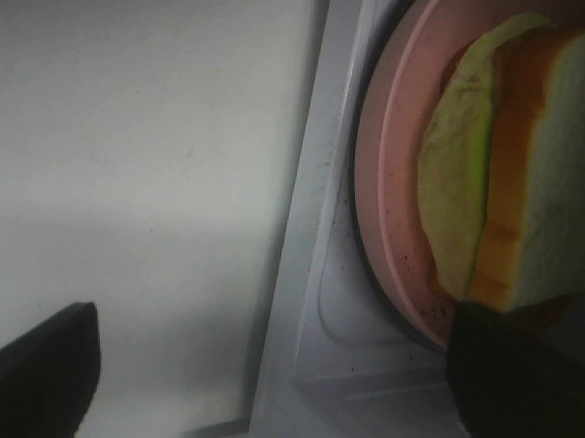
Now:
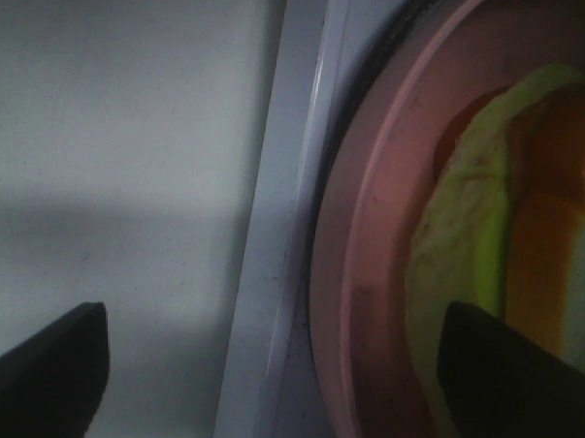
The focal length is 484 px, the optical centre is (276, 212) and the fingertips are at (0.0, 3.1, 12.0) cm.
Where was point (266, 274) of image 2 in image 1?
[319, 163]
